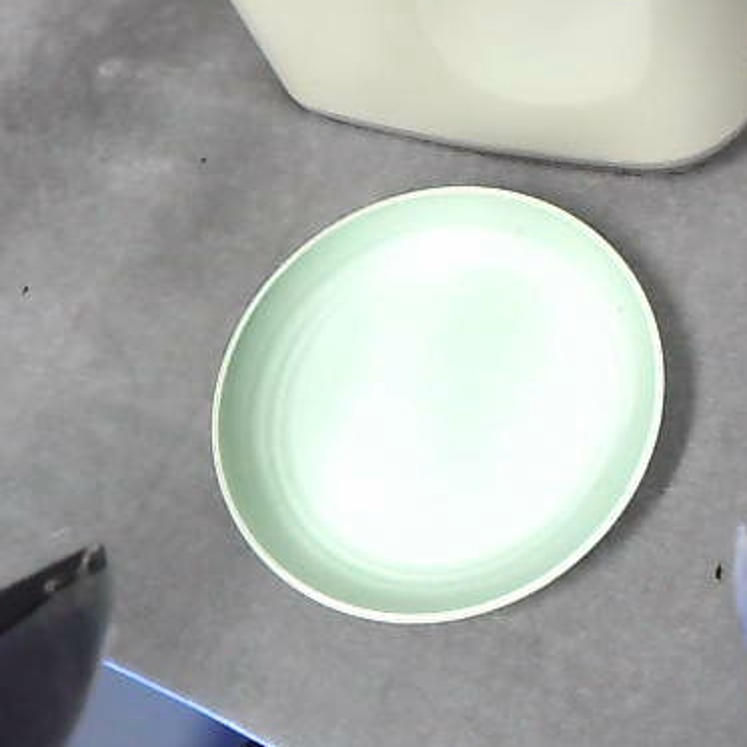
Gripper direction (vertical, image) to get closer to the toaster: up.
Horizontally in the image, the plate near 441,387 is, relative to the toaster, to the left.
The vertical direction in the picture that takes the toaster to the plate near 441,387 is down.
